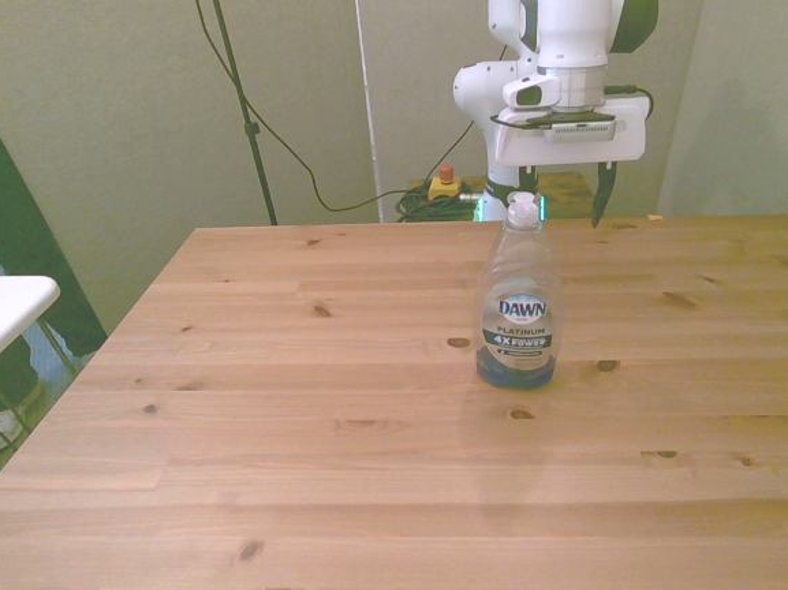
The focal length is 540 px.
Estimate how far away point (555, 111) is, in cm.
68.5
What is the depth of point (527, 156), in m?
0.71
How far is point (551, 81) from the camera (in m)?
0.66
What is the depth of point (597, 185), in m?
0.74
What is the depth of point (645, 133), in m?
0.69
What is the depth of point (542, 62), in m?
0.66
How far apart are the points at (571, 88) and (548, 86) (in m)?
0.03
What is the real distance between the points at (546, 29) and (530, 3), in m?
0.06
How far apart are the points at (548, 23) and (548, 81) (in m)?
0.07
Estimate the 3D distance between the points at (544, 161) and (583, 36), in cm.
16.1
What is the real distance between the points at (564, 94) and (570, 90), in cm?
0.8
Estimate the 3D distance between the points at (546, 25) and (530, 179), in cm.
19.4
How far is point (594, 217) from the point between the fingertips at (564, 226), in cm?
4.3
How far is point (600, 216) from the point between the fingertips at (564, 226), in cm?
5.1
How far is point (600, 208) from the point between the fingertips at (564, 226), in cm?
5.5
